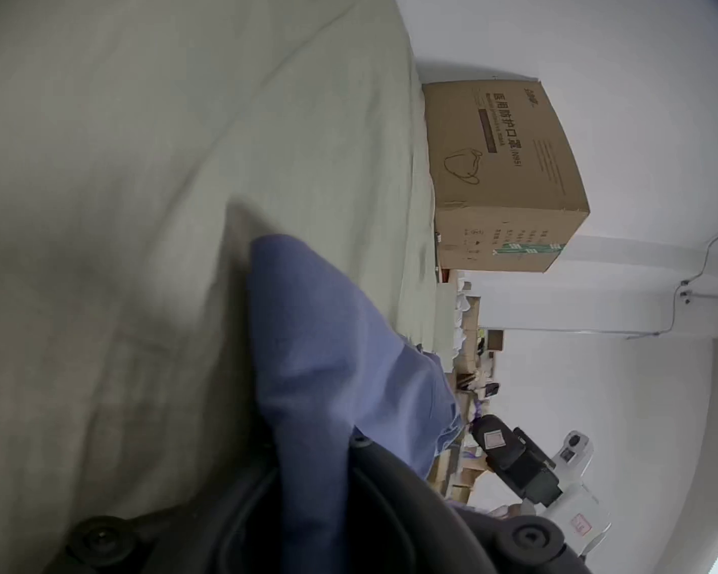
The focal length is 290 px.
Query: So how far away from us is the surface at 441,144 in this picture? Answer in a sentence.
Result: In this image, the depth of the surface at 441,144 is roughly 867 millimeters.
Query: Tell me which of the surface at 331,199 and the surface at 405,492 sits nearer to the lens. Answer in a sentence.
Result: For the surface at 331,199 versus the surface at 405,492, closer to the camera is the surface at 405,492.
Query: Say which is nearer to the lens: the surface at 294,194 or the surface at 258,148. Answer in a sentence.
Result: Between the surface at 294,194 and the surface at 258,148, the lens is nearest to the surface at 258,148.
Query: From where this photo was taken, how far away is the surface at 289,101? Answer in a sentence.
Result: The surface at 289,101 is at a depth of 103 millimeters.
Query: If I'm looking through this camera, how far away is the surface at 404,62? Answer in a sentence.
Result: Measured from the camera, the surface at 404,62 is 491 millimeters away.
